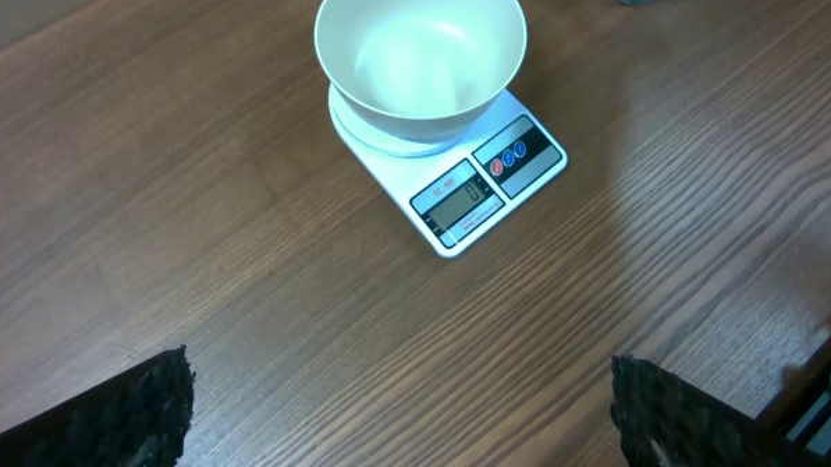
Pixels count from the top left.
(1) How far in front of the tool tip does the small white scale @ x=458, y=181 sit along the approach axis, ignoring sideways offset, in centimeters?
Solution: 29.9 cm from the fingertips.
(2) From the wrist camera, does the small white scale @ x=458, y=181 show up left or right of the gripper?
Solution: Right!
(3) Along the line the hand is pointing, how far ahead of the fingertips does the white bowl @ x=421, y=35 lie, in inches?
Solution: Looks like 15.2 in.
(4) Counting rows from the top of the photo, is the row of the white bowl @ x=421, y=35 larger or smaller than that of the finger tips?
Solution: The row number is smaller for the white bowl @ x=421, y=35.
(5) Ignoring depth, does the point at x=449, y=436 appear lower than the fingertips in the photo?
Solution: Yes.
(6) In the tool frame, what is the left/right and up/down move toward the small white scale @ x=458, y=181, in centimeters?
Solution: Go 4.1 cm right and 7.4 cm down.
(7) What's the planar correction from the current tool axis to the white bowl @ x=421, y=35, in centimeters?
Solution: Move 0.9 cm right and 3.9 cm up.
